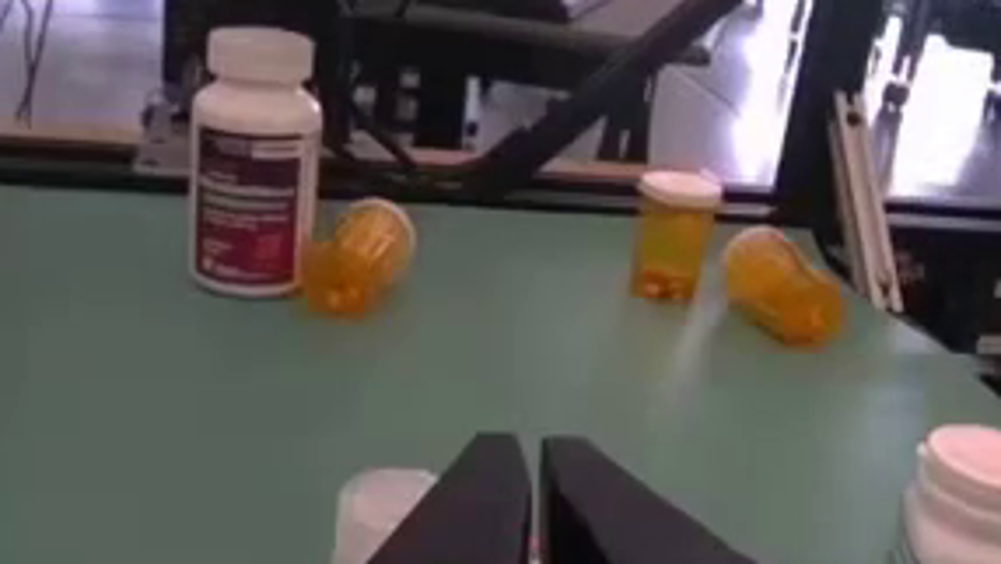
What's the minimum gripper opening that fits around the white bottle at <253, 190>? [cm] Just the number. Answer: 6.1
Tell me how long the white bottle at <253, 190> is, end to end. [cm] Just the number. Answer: 13.4
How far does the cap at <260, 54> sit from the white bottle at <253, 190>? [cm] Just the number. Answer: 6.7
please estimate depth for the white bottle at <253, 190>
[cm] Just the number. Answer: 56.3
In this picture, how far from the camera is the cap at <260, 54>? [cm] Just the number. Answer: 54.9
